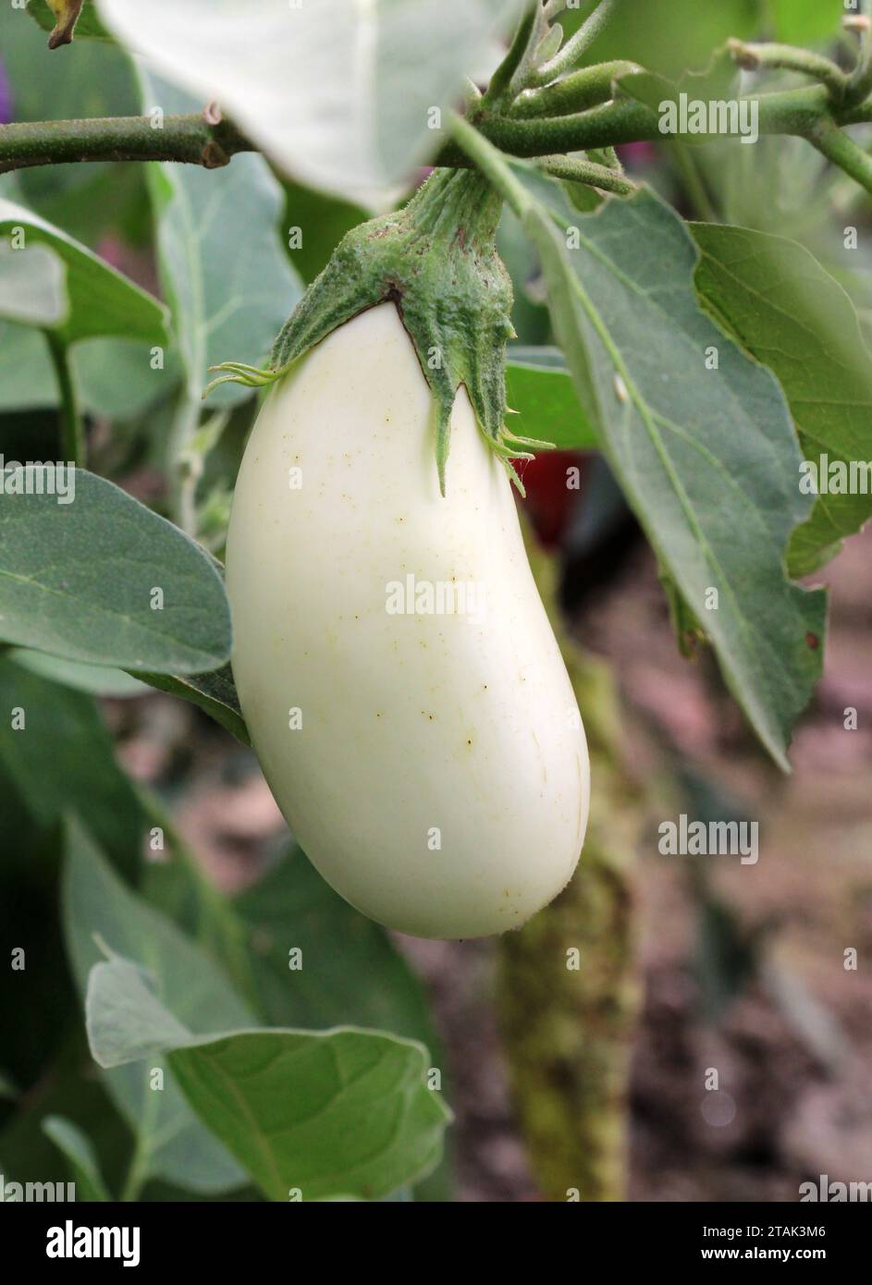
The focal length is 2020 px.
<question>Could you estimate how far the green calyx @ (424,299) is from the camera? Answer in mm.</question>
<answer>434 millimeters</answer>
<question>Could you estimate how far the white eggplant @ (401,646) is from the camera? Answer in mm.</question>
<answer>418 millimeters</answer>
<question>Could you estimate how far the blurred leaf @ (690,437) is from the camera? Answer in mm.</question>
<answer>407 millimeters</answer>
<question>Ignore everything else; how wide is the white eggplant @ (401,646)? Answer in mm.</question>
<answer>66 millimeters</answer>
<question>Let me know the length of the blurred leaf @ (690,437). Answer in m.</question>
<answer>0.130 meters</answer>
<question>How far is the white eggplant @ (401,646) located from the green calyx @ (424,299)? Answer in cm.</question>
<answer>7.7 centimeters</answer>
